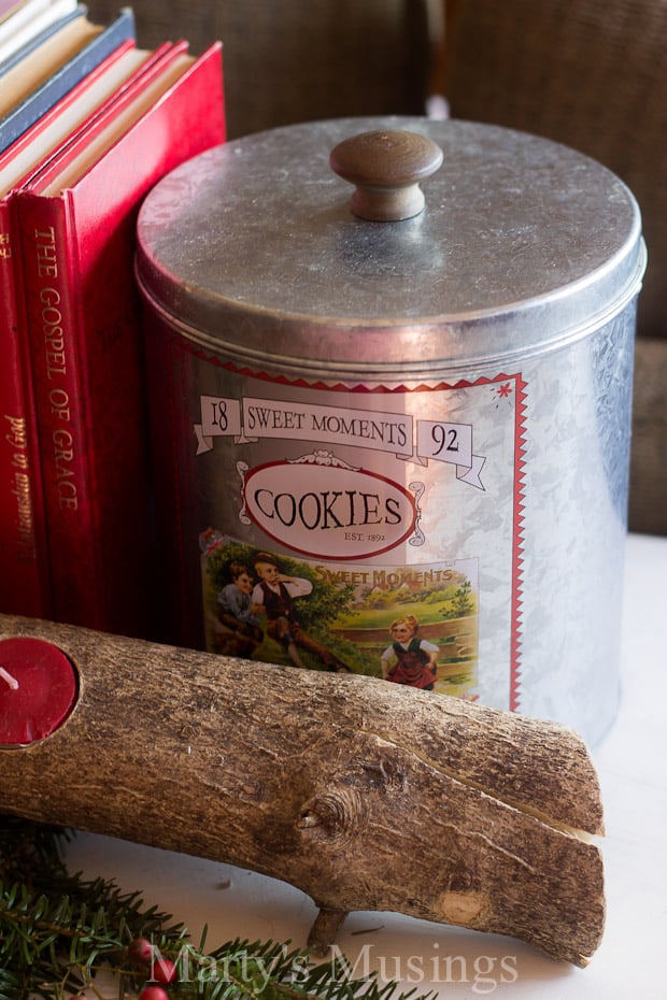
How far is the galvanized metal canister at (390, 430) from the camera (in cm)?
99.9
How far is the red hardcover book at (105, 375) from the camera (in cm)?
105.2
